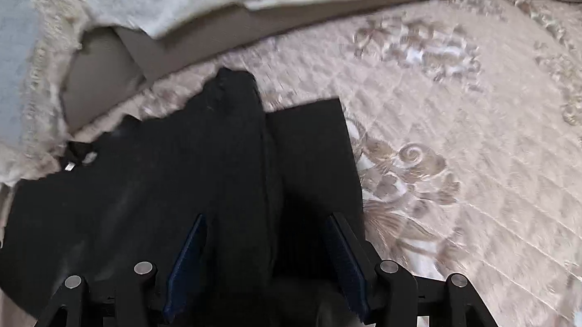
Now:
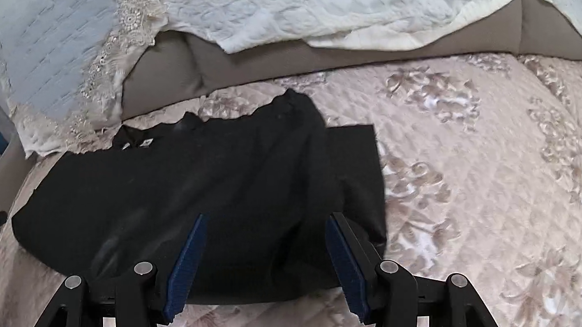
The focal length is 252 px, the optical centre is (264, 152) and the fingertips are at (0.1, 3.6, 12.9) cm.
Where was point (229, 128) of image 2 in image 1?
[163, 128]
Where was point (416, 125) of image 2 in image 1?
[399, 89]
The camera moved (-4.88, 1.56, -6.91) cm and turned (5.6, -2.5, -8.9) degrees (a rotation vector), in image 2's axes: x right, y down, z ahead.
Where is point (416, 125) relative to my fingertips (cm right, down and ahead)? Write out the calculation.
Match in image 1: (399, 89)
Lens distortion: large, but it mostly cancels out here
With the camera's turn undone = (399, 89) rotated by (-5.6, 2.5, 8.9) degrees = (418, 136)
Parallax in y = 136 − 125 = 11 px
Pixels from centre = 136 − 152 = -16 px
Depth = (focal length × move down − pixels from centre × move ahead) / parallax = (252 × 1.56 − (-16) × (-6.91)) / 11 = (393.12 − 110.56) / 11 = 282.56 / 11 = 25.7 cm
Right of the camera ≈ 17.9 cm
Down from the camera ≈ -3.2 cm
Offset = (right, down, depth) − fingertips = (17.9, -3.2, 25.7) − (0.1, 3.6, 12.9) = (17.8, -6.8, 12.8) cm
Between the fingers? no
